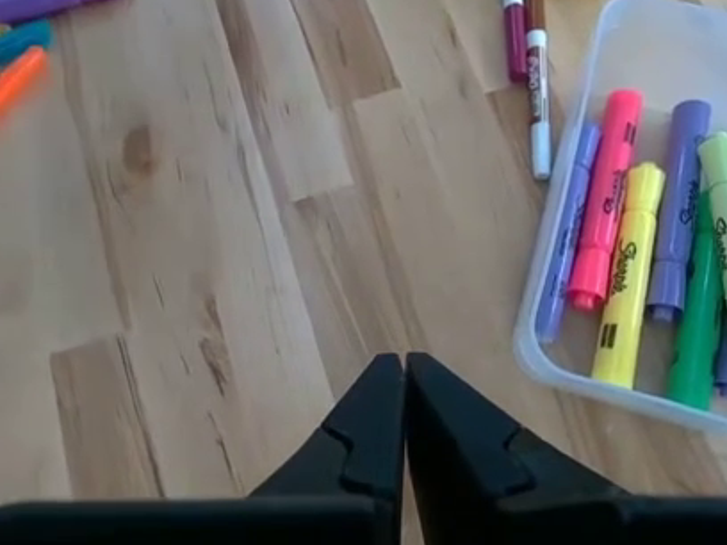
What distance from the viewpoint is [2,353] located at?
0.941 feet

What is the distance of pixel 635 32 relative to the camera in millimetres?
286

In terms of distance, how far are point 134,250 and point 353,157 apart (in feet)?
0.417

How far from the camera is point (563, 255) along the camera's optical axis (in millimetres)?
281

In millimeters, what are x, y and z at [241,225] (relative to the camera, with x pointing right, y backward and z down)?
(-65, -306, -25)

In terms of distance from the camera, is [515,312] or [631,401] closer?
[631,401]

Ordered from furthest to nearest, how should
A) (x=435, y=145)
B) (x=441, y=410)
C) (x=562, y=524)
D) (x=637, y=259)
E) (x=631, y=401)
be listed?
(x=435, y=145) → (x=637, y=259) → (x=631, y=401) → (x=441, y=410) → (x=562, y=524)

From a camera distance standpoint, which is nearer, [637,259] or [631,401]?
[631,401]

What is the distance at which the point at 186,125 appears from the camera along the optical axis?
32.4 cm

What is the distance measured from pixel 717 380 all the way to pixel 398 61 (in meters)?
0.234

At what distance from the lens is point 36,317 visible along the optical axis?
0.292 m

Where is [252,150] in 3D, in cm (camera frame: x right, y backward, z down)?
(-6.2, -32.0, -6.7)

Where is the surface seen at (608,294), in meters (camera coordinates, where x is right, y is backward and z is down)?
(0.119, -0.282, 0.011)

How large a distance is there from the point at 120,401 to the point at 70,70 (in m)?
0.198

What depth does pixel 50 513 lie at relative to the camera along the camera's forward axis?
3.4 cm

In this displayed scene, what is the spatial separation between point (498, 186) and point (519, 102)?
0.054 metres

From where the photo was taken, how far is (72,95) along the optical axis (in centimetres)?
33.1

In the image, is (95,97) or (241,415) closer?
(241,415)

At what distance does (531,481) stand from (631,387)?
234mm

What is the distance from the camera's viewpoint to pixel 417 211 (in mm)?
308

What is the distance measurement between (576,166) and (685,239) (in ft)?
0.206

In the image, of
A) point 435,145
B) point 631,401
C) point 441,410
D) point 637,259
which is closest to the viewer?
point 441,410

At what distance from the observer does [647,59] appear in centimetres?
30.7
